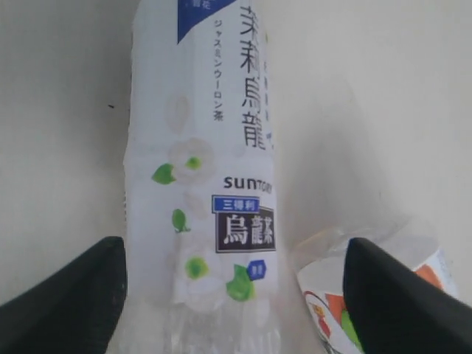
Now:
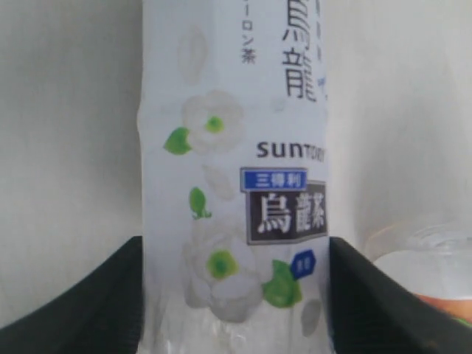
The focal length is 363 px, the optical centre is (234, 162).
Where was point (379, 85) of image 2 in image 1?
[300, 112]
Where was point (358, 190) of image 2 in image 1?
[287, 206]
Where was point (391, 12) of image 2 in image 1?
[306, 47]
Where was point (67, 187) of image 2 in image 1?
[10, 226]
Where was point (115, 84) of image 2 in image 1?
[53, 128]
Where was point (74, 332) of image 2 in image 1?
on the gripper
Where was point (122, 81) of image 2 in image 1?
[59, 125]
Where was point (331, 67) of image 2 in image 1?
hidden
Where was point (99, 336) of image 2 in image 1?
on the gripper
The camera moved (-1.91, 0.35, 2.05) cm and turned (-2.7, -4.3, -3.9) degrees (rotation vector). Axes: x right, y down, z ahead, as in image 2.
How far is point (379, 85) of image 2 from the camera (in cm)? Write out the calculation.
Same point in image 1: (300, 112)
Lens distortion: small
Without the rotation = (300, 112) rotated by (2.7, 4.3, 3.9) degrees = (333, 99)
Shift in x = 333 − 379 = -46 px
Pixels from centre = 333 − 234 = 99 px
Depth = (focal length × move right − pixels from centre × move ahead) / shift = (363 × (-1.91) − 99 × 2.05) / (-46) = (-693.33 − 202.95) / (-46) = -896.28 / (-46) = 19.5 cm
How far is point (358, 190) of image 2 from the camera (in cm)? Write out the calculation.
Same point in image 1: (287, 206)
Lens distortion: small
Without the rotation = (287, 206) rotated by (2.7, 4.3, 3.9) degrees = (312, 194)
Shift in x = 312 − 358 = -46 px
Pixels from centre = 312 − 234 = 78 px
Depth = (focal length × move right − pixels from centre × move ahead) / shift = (363 × (-1.91) − 78 × 2.05) / (-46) = (-693.33 − 159.9) / (-46) = -853.23 / (-46) = 18.5 cm
